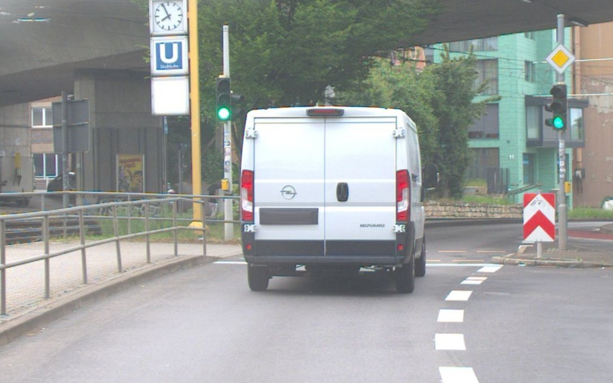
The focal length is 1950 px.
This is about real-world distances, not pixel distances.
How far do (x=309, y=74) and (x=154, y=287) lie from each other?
17.3 m

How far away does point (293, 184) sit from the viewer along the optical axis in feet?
73.4

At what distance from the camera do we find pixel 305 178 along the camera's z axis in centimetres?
2239

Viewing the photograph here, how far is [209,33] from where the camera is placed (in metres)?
37.9

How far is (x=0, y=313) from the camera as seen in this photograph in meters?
17.9

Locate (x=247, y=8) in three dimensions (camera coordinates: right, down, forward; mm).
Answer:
(-1152, -3541, 38035)

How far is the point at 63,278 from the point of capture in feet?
77.0

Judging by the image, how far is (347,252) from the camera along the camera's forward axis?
22356 millimetres

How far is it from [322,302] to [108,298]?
7.92 ft

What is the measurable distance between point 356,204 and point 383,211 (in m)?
0.31

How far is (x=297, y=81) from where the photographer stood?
137 feet

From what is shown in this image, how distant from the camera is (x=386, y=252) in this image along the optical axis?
22.3m

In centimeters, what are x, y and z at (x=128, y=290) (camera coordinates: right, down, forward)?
(-209, 114, 2273)

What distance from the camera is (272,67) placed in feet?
125

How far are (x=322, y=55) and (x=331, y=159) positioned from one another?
17.5 metres

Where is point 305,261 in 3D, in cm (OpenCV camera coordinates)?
(-1, 80, 2226)

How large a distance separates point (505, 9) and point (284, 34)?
21.2m
